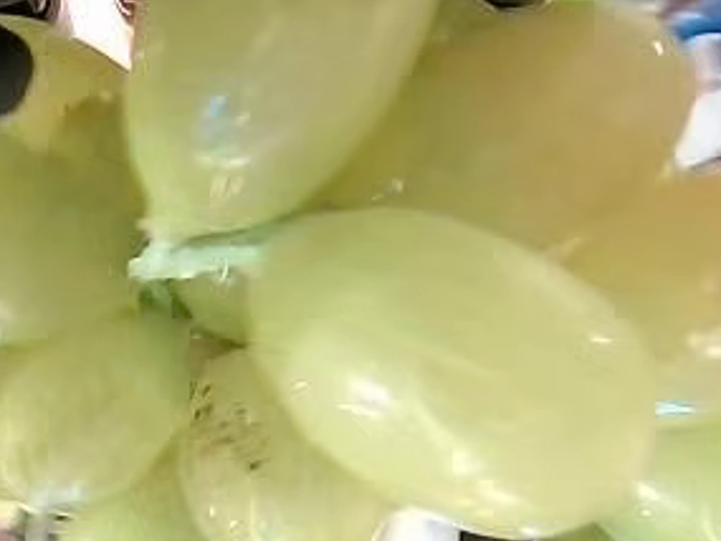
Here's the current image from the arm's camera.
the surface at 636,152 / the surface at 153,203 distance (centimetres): 5
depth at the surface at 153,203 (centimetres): 8
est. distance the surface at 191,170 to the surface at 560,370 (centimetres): 4
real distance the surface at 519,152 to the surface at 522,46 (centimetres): 1
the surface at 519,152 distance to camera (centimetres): 8
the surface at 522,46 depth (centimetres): 8
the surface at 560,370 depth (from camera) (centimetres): 7
